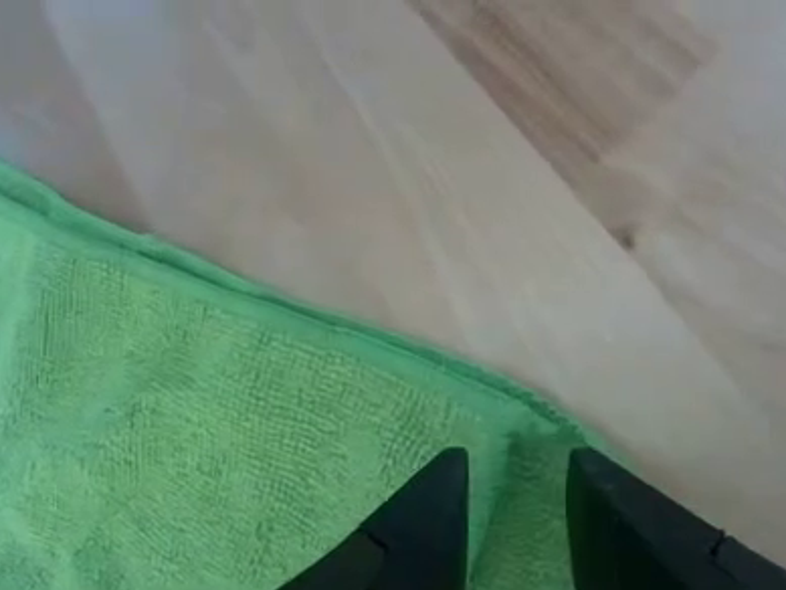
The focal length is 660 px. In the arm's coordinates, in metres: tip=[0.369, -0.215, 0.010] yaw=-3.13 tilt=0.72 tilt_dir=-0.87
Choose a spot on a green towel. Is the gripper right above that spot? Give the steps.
Green towel: pixel (114, 433)
Going straight down, the gripper lands at: (543, 485)
Offset right in the picture ≈ -0.122 m
Offset up in the picture ≈ 0.015 m
Picture right, in the arm's axes = (cos(yaw), sin(yaw)) = (cos(-3.13), sin(-3.13)) = (-1.000, -0.012)
Picture up, in the arm's axes = (-sin(yaw), cos(yaw)) = (0.012, -1.000)
Move = offset right × picture right + offset up × picture up = -0.122 × (-1.000, -0.012) + 0.015 × (0.012, -1.000) = (0.122, -0.014) m
New position = tip + move = (0.369, -0.215) + (0.122, -0.014) = (0.491, -0.229) m
Distance to move = √(0.122² + (-0.014)²) = 0.123 m
Lined up (within 0.02 m)? 0.123 ≥ 0.02, so no
